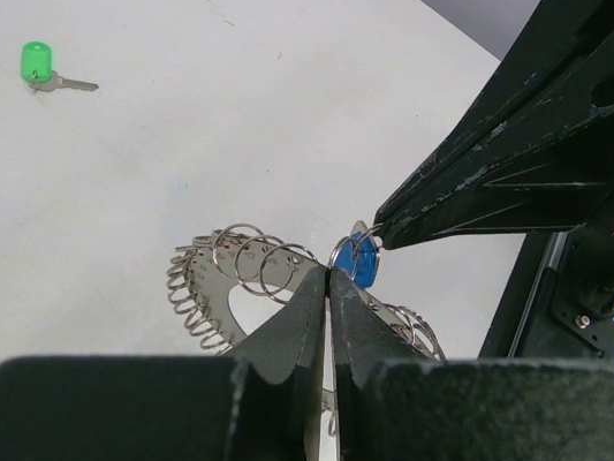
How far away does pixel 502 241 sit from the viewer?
0.483 metres

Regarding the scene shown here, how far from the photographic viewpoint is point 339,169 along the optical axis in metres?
0.458

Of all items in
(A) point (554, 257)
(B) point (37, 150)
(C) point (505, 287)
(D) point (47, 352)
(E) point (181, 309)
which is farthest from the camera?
(A) point (554, 257)

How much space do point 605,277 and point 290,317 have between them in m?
0.482

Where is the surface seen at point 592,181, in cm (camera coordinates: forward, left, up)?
(15.1, -10.0, 1.7)

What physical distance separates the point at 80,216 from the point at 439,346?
1.043 feet

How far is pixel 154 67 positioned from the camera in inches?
17.66

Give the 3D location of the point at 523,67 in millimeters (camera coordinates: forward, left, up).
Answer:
(139, -69, 52)

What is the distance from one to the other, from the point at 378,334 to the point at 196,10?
50.9 cm

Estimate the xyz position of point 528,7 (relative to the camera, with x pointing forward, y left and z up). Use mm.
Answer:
(629, -321, 323)

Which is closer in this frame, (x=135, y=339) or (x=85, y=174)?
(x=135, y=339)

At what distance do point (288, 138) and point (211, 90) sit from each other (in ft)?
0.298

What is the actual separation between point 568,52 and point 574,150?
0.118ft

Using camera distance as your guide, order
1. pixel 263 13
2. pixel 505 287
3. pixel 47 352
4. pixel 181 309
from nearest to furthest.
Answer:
pixel 47 352 < pixel 181 309 < pixel 505 287 < pixel 263 13

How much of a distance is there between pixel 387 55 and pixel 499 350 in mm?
378

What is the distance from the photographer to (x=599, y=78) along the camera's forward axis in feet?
0.401

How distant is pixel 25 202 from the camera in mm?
351

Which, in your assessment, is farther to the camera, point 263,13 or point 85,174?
point 263,13

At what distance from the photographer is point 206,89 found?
1.494 ft

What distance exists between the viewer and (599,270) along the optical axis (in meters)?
0.461

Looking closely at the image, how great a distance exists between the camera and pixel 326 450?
332mm

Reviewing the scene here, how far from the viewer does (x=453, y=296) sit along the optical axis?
429 mm
